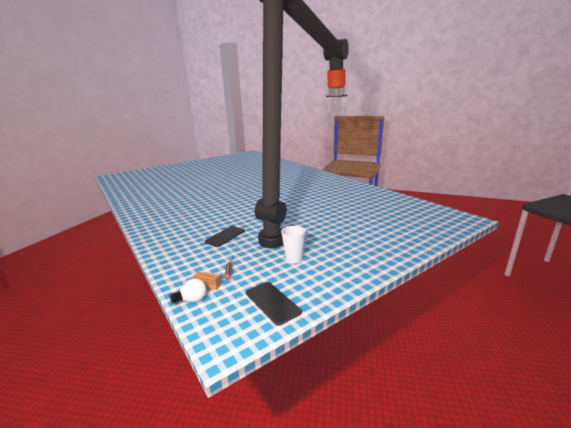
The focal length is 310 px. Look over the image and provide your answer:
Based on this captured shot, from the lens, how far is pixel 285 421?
1.14m

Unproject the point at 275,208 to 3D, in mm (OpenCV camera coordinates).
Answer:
(-29, -16, 955)

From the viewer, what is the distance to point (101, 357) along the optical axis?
1439 millimetres

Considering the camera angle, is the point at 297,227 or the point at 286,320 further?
the point at 297,227

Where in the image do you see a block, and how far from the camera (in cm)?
(209, 279), 80.6 cm

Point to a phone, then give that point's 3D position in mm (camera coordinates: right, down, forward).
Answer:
(273, 303), at (-28, 213, 744)

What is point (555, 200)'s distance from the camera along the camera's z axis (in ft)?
5.90

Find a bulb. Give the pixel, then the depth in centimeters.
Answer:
(189,292), 74.3 centimeters

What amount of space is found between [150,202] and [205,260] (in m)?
0.65

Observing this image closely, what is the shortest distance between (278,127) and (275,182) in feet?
0.53

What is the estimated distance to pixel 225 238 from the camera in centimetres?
106.4

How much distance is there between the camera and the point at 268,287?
80.2 centimetres

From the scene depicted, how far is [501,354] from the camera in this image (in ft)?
4.53

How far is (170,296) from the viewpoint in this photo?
2.406 feet

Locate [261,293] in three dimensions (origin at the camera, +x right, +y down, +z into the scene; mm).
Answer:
(-60, 199, 781)

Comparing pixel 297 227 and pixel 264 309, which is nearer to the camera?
pixel 264 309

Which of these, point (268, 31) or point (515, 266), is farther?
point (515, 266)

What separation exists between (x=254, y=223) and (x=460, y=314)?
121.3cm

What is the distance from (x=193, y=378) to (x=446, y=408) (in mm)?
1003

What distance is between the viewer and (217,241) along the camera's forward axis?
1.05 m
